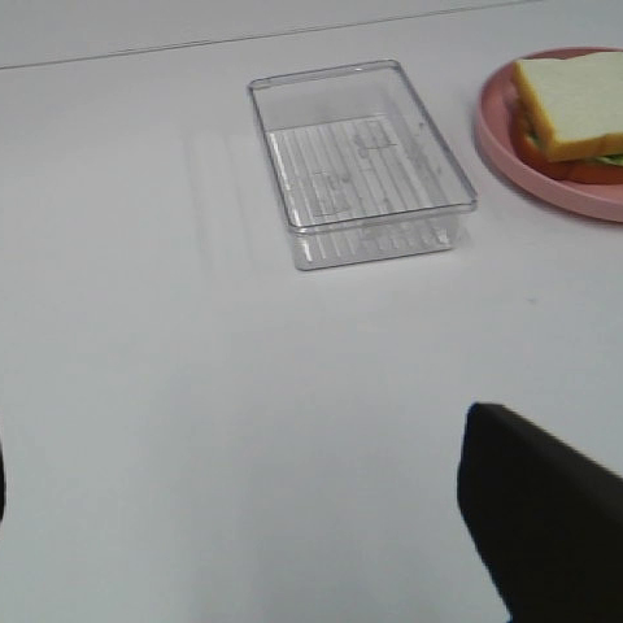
1. Euclidean distance, fingertips → the plate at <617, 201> (m)?
0.450 m
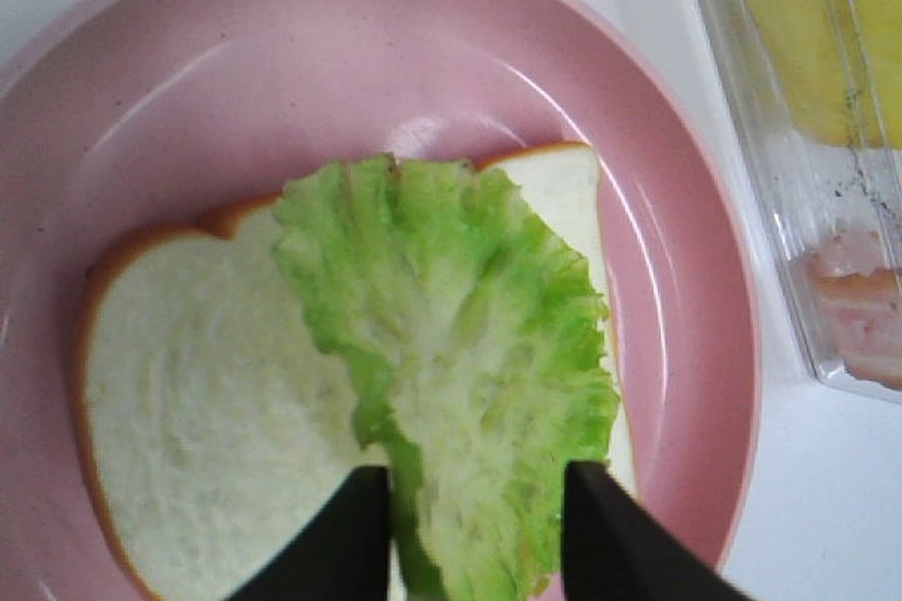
2. Euclidean distance, fingertips → the plate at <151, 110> (m)?
0.106 m
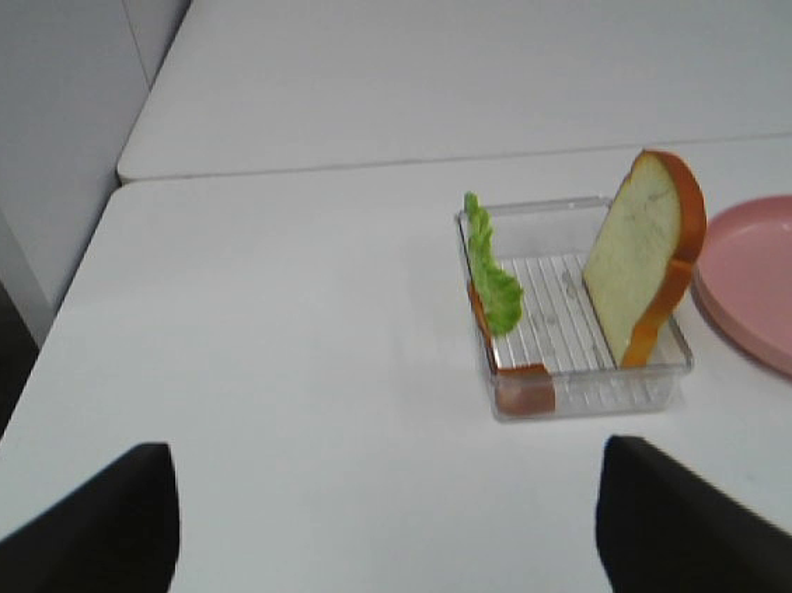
3. Euclidean distance, fingertips → the orange-brown crust at <676, 281> (m)?
0.380 m
